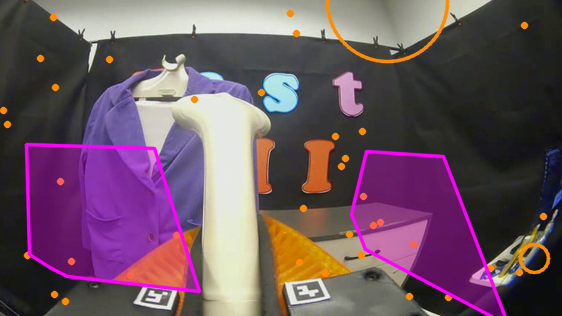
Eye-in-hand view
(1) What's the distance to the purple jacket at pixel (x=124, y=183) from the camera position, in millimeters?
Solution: Roughly 476 millimeters.
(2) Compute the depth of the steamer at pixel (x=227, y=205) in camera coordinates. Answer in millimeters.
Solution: Depth: 123 millimeters.
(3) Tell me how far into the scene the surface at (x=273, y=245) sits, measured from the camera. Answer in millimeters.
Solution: The surface at (x=273, y=245) sits about 112 millimeters away.
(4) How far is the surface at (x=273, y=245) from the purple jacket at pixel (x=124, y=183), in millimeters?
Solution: Just about 511 millimeters.
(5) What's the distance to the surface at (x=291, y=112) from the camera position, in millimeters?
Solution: Looks like 1282 millimeters.
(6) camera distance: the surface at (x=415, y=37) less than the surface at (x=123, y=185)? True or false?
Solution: False
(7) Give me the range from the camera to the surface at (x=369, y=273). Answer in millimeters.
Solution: Estimated at 78 millimeters.
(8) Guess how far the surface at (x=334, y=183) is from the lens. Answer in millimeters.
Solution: Roughly 1298 millimeters from the viewpoint.
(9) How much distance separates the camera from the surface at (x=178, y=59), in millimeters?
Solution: It's 551 millimeters away.
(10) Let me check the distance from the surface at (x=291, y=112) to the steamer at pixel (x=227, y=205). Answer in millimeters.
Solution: About 1203 millimeters, straight-line.
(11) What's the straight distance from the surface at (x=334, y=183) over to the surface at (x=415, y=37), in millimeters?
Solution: Approximately 1843 millimeters.
